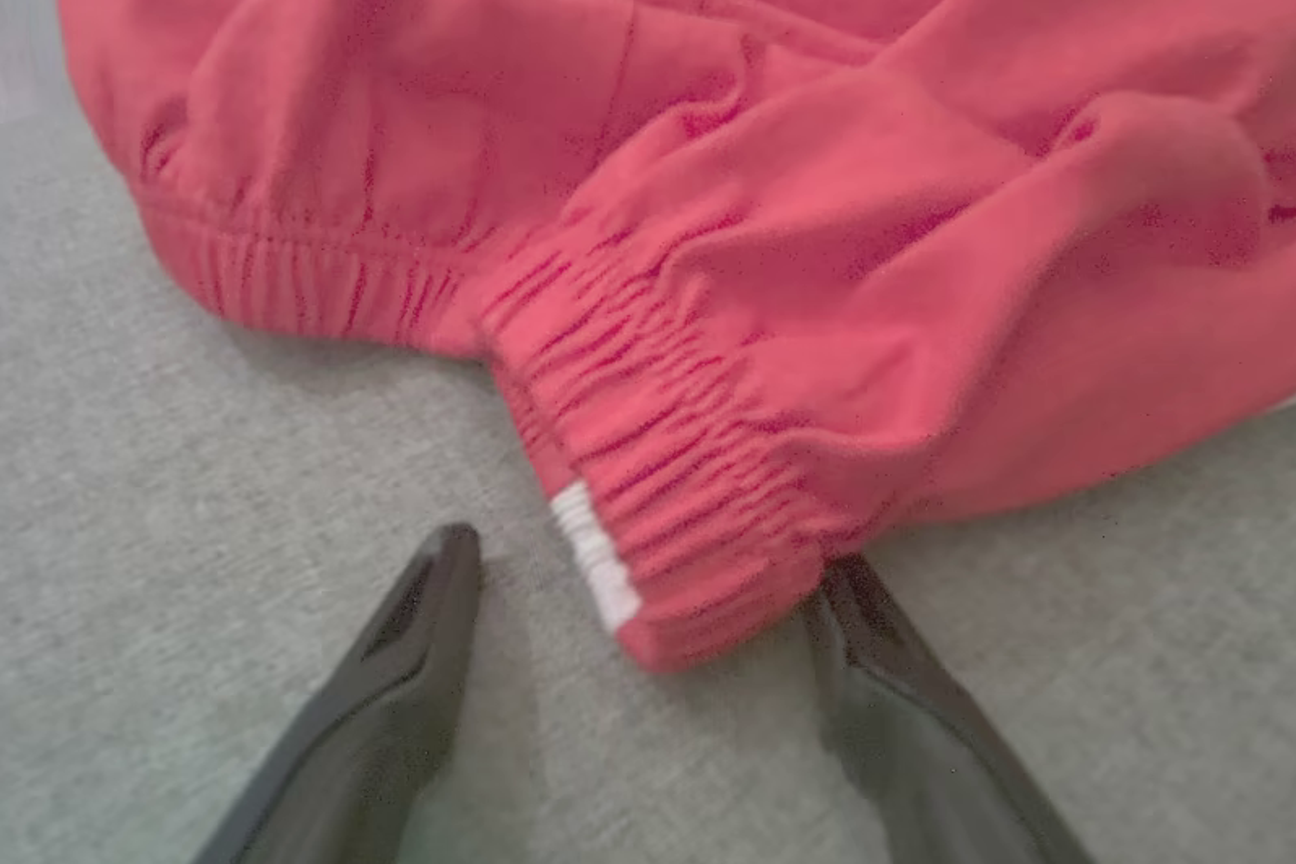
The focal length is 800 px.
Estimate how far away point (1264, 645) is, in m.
0.099
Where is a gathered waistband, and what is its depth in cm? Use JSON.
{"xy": [648, 512], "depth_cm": 8.8}
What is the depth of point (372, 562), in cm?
10.4
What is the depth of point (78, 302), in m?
0.140
